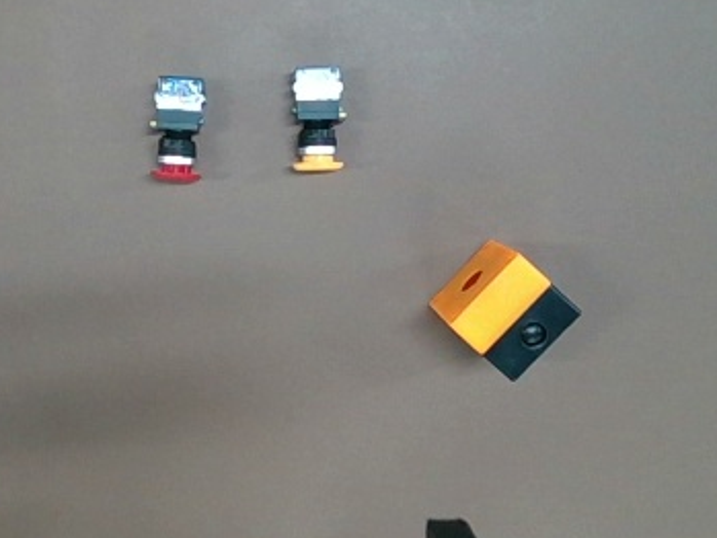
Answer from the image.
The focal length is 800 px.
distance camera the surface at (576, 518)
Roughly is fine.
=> I'd estimate 71 centimeters.
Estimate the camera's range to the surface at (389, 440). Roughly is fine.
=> It's about 68 centimeters away.
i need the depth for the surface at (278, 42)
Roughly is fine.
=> Close to 60 centimeters.
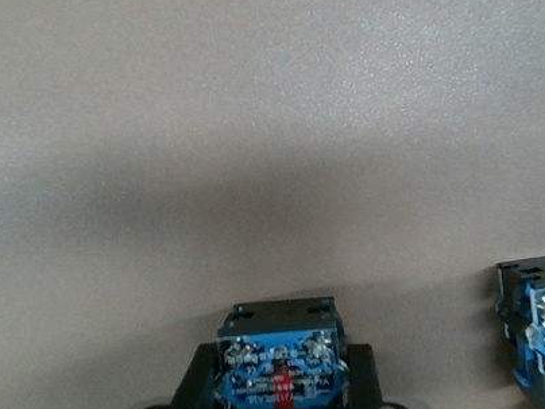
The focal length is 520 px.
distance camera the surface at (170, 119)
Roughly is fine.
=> I'd estimate 16 centimeters.
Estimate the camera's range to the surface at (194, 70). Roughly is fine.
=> It's about 16 centimeters away.
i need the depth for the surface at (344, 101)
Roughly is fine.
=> Close to 15 centimeters.
